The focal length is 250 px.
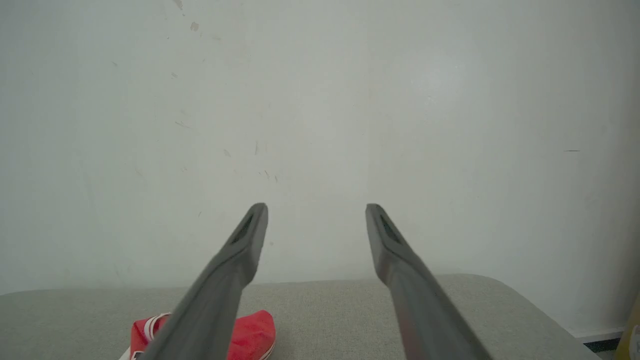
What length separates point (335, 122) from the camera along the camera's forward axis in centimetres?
50.6

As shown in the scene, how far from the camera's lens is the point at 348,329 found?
346 mm

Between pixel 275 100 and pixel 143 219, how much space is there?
0.402 m

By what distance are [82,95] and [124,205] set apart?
246 mm

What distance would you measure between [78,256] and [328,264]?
60.6cm

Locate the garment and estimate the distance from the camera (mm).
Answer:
(254, 332), 280 mm

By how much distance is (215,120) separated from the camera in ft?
1.658

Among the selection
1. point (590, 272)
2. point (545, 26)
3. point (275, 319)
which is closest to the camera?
point (275, 319)

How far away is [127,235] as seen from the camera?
1.843ft

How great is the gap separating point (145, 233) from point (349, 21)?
2.076 feet

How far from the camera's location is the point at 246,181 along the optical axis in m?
0.533

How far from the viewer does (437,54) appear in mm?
477

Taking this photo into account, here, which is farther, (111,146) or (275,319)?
(111,146)

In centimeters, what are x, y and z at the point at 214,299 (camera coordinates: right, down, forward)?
(-2.9, 3.4, 6.9)

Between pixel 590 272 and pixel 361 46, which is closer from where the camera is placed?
pixel 361 46

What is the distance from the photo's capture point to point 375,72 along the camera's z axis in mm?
485

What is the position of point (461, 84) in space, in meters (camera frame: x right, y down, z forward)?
(0.289, -0.191, 0.488)

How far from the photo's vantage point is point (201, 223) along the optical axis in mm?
554
